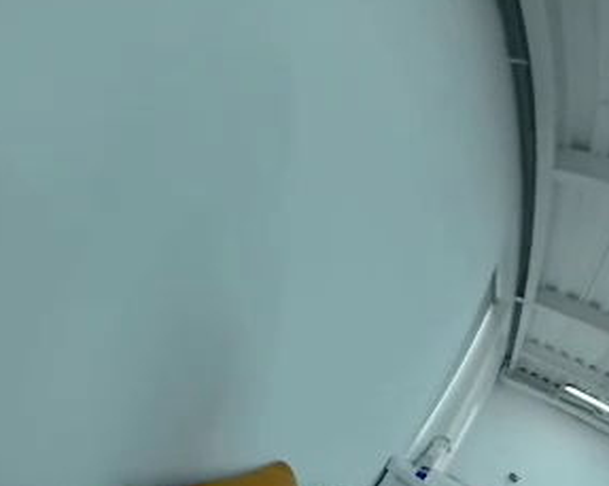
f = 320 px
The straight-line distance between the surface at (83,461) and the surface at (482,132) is 156cm.
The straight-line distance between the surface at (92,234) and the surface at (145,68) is 20cm.
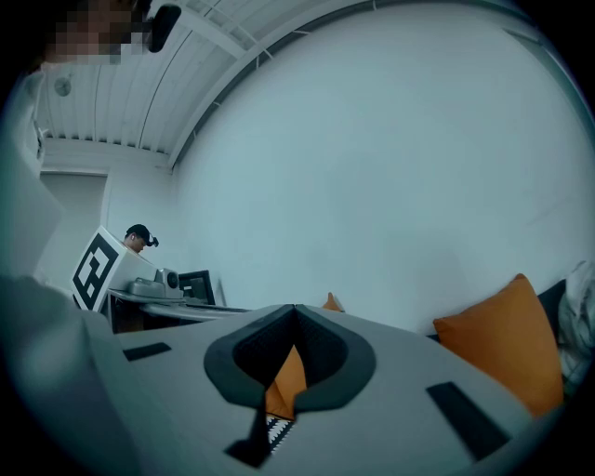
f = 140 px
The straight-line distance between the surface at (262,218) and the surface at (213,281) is 77cm.
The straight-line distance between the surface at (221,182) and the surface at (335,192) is 85cm.
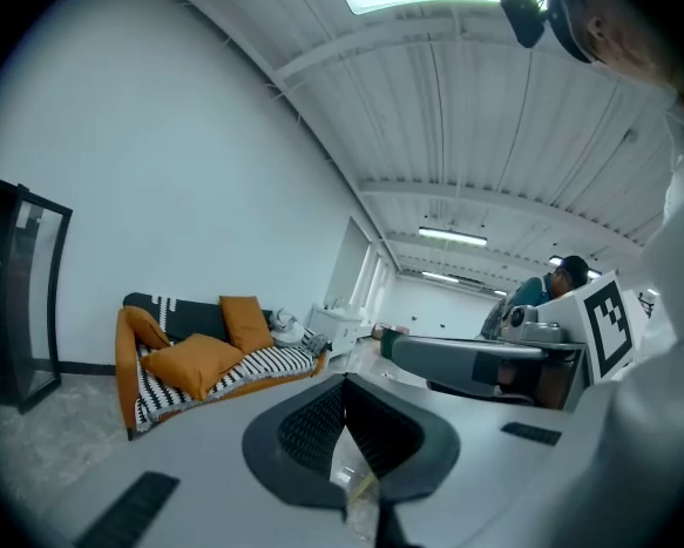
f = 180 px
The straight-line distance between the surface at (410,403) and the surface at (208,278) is 162cm.
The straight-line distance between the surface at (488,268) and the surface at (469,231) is 191cm.
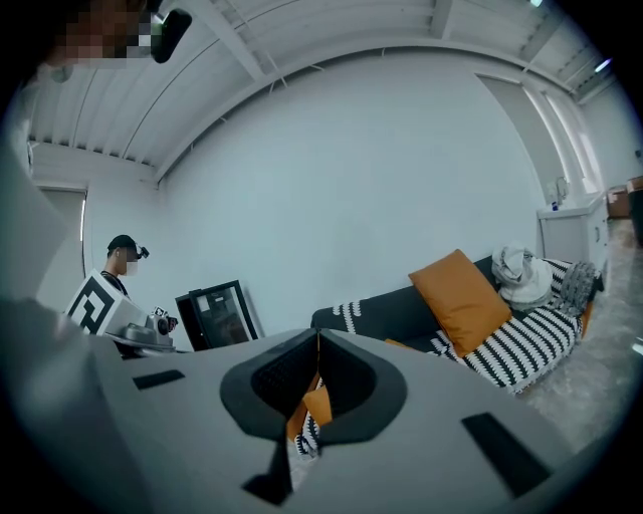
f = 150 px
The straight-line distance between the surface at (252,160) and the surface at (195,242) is 103cm.
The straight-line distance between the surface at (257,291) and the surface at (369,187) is 114cm.
